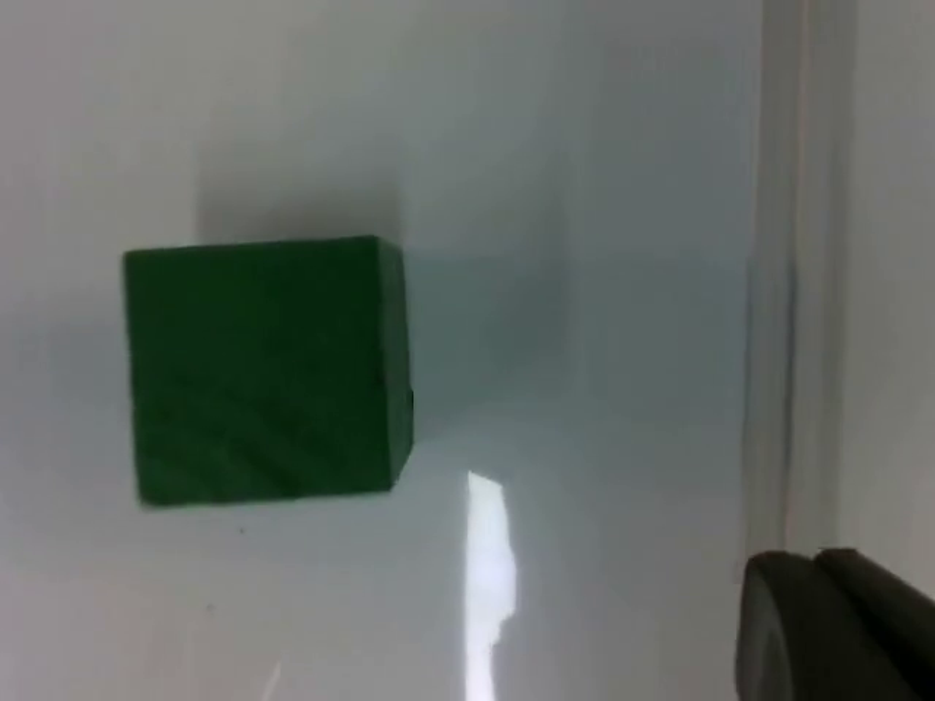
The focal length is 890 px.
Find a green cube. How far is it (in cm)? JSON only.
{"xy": [271, 383], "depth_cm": 17.1}
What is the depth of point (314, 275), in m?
0.170
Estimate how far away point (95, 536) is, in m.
0.226
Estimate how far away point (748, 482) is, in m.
0.217
